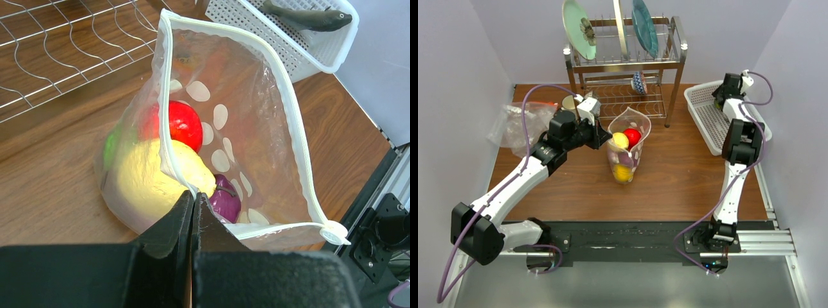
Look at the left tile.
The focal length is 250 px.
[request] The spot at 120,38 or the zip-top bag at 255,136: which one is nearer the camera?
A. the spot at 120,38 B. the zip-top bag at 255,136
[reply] B.
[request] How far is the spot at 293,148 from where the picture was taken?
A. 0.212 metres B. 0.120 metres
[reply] A.
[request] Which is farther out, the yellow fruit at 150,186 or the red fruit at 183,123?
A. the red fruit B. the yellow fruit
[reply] A.
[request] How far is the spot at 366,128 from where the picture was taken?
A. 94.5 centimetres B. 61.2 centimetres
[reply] B.
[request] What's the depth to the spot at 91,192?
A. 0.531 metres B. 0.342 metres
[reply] B.
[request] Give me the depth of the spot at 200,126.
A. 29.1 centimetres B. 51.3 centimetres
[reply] A.
